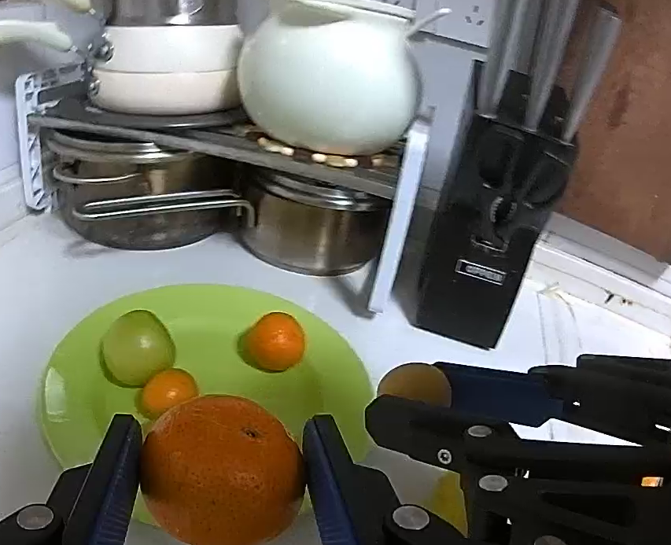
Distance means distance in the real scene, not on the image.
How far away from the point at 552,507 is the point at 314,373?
0.264 m

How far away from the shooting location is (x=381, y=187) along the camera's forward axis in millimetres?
364

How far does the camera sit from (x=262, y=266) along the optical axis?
47.4cm

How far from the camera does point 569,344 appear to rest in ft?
1.537

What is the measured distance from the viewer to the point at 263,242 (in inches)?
18.38

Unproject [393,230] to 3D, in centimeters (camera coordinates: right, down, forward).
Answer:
(4.5, -3.3, 37.2)

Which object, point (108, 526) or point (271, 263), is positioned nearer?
point (108, 526)

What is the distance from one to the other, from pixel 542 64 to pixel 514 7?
1.74 inches

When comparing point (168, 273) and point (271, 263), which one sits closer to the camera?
point (168, 273)

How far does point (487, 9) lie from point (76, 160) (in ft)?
1.491

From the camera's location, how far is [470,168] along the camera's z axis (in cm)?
35.8

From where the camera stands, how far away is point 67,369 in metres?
0.281

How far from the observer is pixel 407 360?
395mm

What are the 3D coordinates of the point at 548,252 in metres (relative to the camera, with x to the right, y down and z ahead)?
(0.265, -0.027, 0.556)

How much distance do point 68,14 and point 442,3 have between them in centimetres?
38.7

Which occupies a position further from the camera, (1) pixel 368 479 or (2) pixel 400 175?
(2) pixel 400 175

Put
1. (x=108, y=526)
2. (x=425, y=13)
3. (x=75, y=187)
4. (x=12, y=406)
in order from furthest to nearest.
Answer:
(x=425, y=13), (x=75, y=187), (x=12, y=406), (x=108, y=526)

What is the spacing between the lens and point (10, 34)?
0.322 metres

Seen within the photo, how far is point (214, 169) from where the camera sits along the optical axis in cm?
45.3

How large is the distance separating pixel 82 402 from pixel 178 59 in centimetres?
30.3

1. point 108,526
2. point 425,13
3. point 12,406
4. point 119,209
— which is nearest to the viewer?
point 108,526

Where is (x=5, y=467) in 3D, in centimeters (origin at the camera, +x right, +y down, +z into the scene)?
(-19.1, 11.7, 22.1)

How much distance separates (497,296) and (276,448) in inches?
13.41
